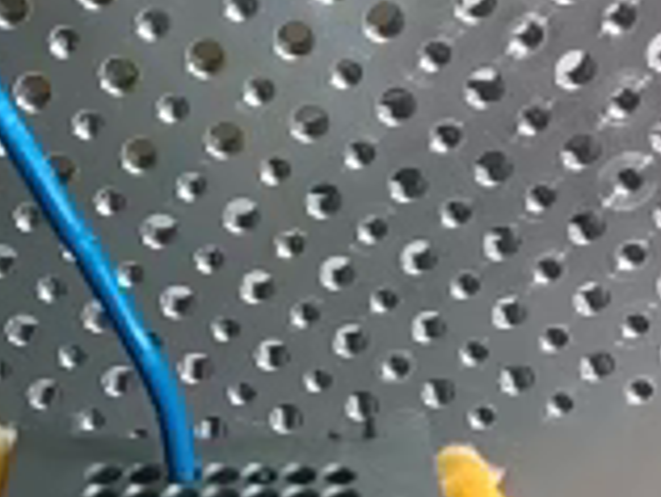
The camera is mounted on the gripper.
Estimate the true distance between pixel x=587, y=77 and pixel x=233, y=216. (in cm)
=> ~8.8 centimeters
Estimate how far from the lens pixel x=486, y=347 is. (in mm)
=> ~326 millimeters
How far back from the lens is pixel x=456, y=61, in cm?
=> ~29.1 centimeters
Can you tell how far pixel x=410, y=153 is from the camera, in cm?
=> ~30.0 centimeters
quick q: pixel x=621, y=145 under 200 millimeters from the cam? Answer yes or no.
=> no
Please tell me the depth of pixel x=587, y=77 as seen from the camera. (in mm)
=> ~296 millimeters
